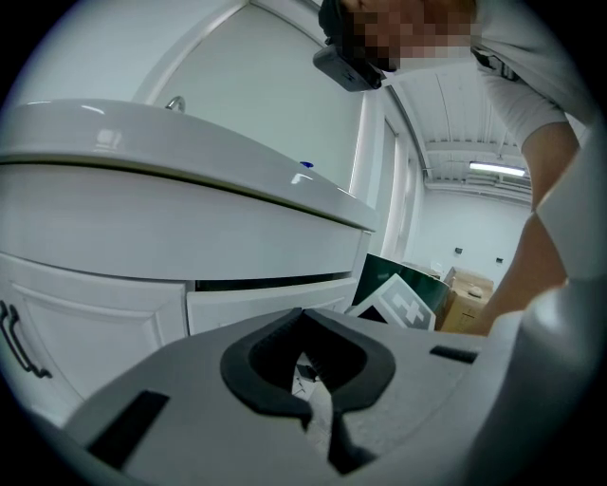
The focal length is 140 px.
Query: Please report the distance between the lens and the point at (314, 178). Report lengths in mm. Return JSON.
Result: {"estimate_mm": 167}
Query: Please report the distance between the lens and the point at (410, 231). Report lengths in mm. Return JSON.
Result: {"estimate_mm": 2392}
Query: Please report the distance between the lens and the point at (255, 214). Report lengths in mm. Return JSON.
Result: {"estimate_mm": 142}
Query: Please report the distance between the lens and the point at (291, 209). Report lengths in mm. Return JSON.
Result: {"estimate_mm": 169}
Query: Please report the distance between the lens and the point at (229, 261). Report lengths in mm. Return JSON.
Result: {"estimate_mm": 135}
Query: Please report the distance between the lens and the point at (288, 252). Report lengths in mm. Return JSON.
Result: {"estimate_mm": 179}
Query: what is distance of the point at (415, 150) to the camera
Report lengths in mm. Return JSON.
Result: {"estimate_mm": 2214}
